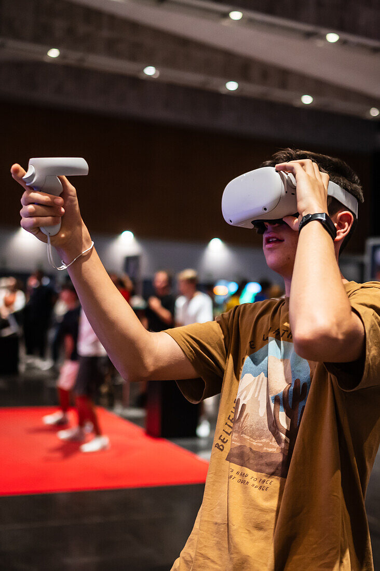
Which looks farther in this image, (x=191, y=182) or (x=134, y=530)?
(x=191, y=182)

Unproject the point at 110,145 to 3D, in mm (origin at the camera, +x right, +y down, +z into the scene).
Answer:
(-1598, -2816, 11398)

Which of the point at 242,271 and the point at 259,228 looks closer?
the point at 259,228

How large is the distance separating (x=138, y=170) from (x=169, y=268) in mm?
2146

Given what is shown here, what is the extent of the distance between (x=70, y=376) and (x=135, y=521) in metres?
2.38

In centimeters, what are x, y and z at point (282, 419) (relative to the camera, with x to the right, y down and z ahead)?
(18, 26, 110)

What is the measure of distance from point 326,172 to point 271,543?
0.71m

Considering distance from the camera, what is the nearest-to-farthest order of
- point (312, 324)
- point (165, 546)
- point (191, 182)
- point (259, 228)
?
point (312, 324) → point (259, 228) → point (165, 546) → point (191, 182)

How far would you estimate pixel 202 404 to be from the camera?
566 centimetres

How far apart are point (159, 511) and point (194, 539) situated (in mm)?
2603

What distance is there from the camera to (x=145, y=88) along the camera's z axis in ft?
36.8

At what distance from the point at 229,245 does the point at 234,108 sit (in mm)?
2938

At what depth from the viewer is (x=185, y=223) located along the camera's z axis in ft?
40.0

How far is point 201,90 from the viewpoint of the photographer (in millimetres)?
11719

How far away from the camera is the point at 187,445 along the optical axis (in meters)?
5.17

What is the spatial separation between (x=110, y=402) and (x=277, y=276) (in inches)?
288

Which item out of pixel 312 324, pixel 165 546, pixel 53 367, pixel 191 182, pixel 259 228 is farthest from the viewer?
pixel 191 182

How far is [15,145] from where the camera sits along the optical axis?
425 inches

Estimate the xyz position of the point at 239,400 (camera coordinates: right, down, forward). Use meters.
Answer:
(0.10, 0.24, 1.18)

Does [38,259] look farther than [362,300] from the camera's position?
Yes

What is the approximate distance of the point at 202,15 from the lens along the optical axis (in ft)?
16.8

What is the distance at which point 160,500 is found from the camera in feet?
12.3

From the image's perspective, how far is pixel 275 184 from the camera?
1.07 metres
